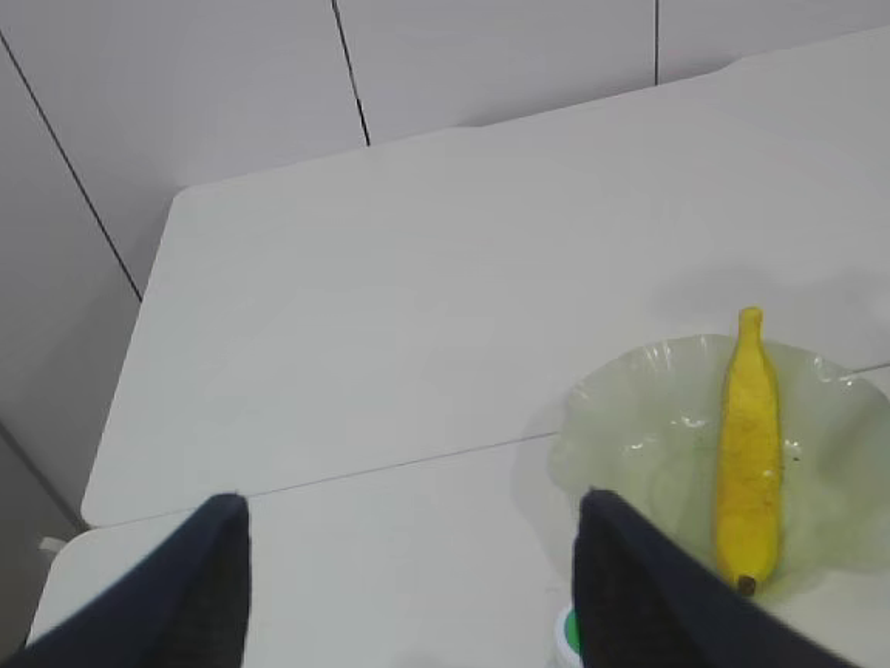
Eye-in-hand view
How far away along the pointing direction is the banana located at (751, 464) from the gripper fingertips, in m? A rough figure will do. 0.33
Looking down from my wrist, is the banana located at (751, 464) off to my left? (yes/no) No.
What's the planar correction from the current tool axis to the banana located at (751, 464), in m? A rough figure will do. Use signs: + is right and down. 0.22, 0.17
